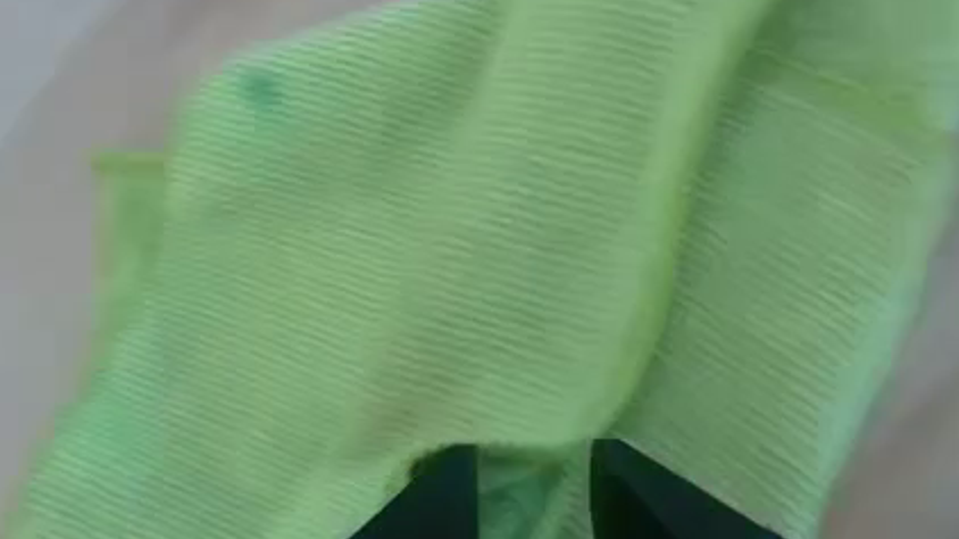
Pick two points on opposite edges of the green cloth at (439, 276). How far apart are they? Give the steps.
Physical span ≈ 18.0 cm
Edge pixels: (107, 192), (875, 388)
Span in the image = sqrt((875 - 107)^2 + (388 - 192)^2) = 793 px
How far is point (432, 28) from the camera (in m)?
0.152
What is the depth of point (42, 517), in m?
0.158
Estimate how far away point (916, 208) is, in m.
0.128
